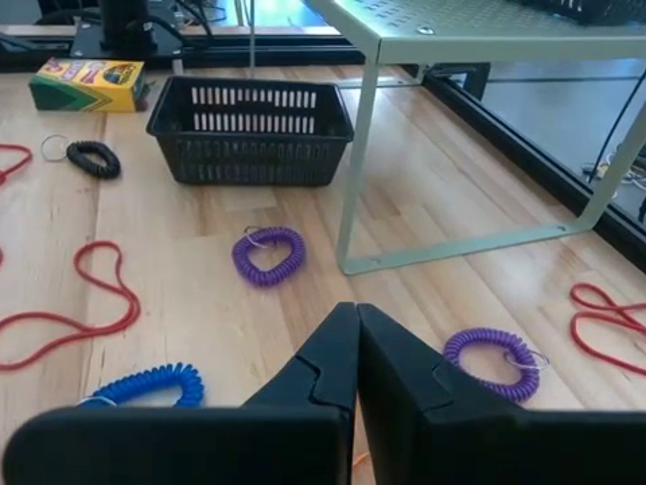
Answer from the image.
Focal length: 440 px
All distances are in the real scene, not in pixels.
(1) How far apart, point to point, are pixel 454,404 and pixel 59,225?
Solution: 0.325 m
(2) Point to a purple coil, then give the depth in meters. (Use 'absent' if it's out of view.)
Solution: 485,353, 0.256 m
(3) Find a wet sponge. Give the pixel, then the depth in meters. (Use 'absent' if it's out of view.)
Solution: absent
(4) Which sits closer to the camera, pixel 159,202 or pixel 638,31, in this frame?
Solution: pixel 638,31
